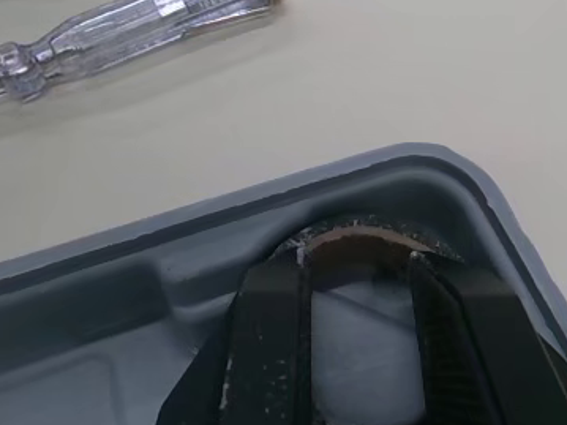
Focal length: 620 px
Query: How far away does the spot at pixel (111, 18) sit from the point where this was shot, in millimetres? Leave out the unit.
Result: 144
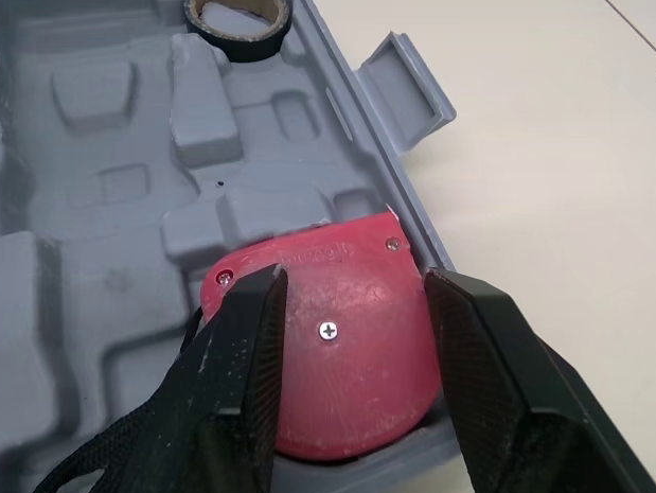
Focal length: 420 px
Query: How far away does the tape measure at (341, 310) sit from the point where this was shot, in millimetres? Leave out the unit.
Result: 101
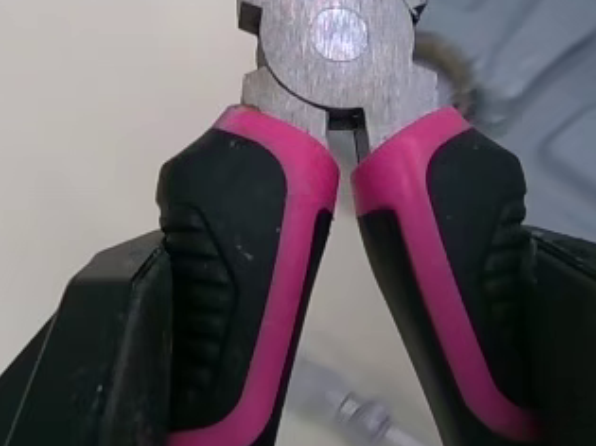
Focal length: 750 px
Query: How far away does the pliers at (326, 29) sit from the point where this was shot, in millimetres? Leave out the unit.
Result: 90
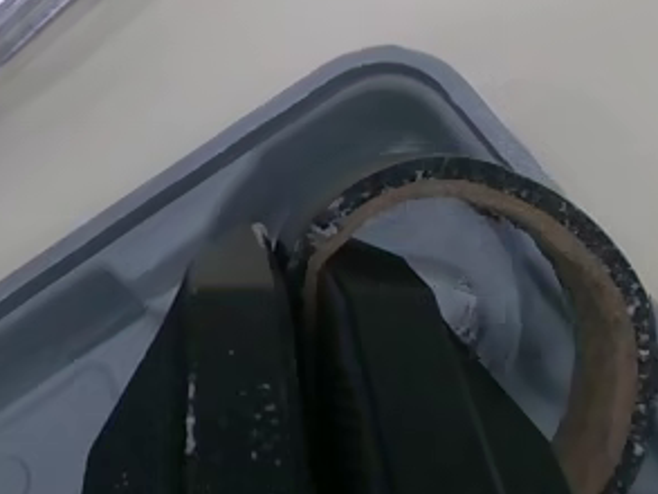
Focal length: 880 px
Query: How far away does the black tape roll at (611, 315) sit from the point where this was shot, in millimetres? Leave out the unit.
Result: 95
